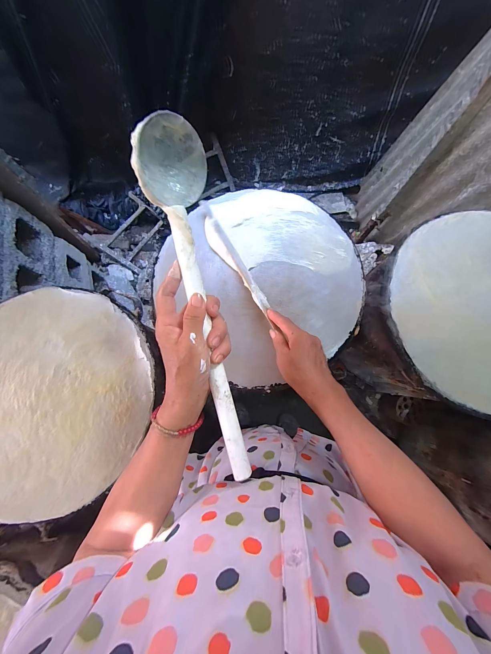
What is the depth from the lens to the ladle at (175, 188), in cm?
27.0
